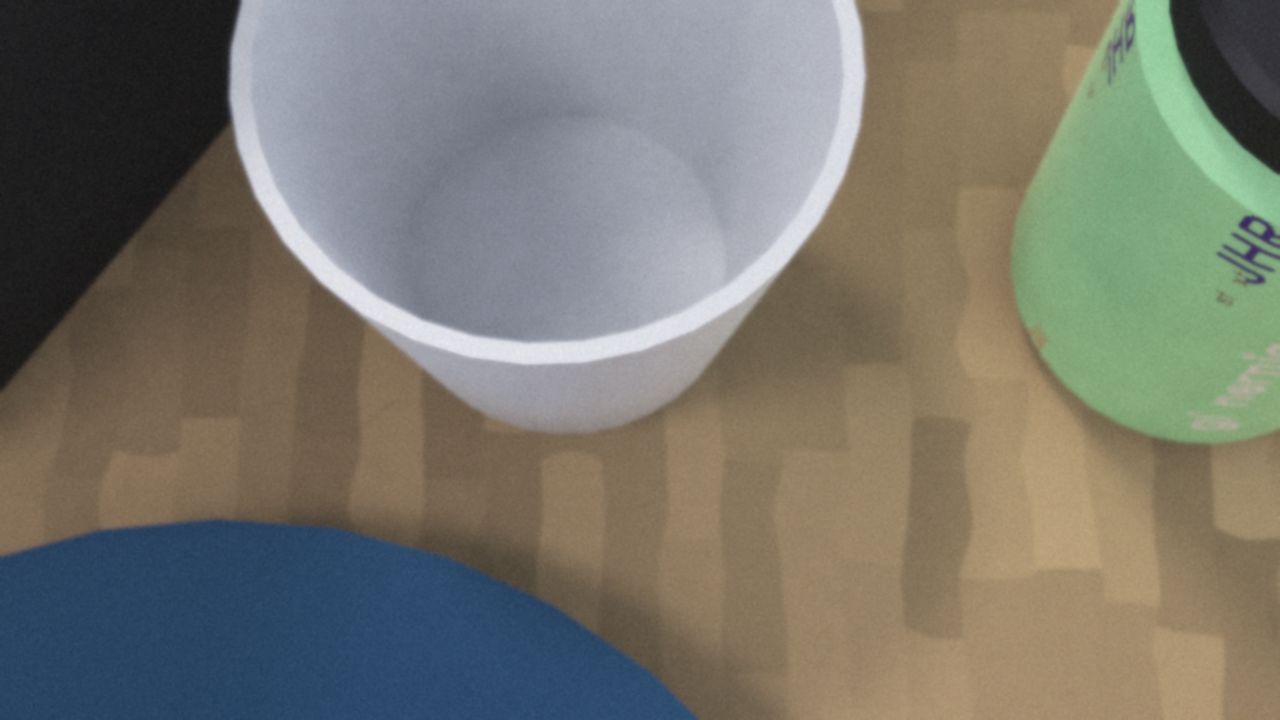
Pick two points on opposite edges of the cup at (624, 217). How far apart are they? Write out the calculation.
Real span ≈ 7.7 cm
Opposite edges: (268, 217), (821, 217)
Apparent span = 821 - 268 = 553 px
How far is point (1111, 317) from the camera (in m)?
0.307
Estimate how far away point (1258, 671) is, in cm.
33.2
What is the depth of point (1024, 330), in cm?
35.1
